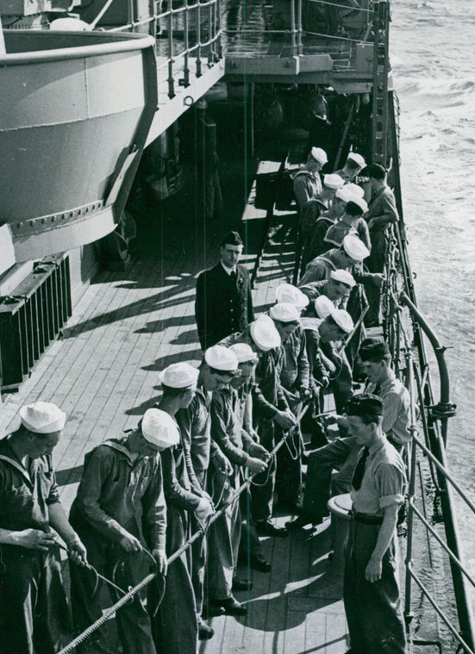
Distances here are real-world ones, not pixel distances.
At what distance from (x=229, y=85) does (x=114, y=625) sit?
1090 cm

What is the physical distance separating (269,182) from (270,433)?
37.1ft

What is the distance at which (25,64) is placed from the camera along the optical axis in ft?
22.1

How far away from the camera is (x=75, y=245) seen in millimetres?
7771

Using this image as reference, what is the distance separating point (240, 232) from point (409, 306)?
5.82m

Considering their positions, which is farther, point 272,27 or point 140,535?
point 272,27

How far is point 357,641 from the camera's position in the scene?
5979 mm

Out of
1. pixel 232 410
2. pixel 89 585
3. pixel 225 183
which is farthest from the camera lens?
pixel 225 183

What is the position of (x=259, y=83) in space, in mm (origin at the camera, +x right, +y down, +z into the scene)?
(328, -3720, 16909)

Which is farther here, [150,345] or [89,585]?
[150,345]

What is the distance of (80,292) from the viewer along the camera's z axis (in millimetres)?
12684

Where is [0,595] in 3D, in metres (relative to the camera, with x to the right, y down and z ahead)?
(-1.14, 1.29, 5.19)

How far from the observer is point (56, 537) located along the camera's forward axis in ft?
17.0

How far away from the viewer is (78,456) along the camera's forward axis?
8.64 m

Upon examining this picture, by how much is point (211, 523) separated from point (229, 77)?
986cm

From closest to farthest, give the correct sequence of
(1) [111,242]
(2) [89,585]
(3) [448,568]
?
(2) [89,585] → (3) [448,568] → (1) [111,242]

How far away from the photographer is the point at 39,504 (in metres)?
5.24

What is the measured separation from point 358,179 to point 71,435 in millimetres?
6190

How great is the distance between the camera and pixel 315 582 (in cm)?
699

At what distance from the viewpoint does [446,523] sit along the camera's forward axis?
25.8 feet

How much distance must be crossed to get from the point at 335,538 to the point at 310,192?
626cm

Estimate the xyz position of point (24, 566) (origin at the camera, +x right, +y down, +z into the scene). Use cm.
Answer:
(-102, 114, 517)

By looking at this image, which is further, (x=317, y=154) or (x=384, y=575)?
(x=317, y=154)
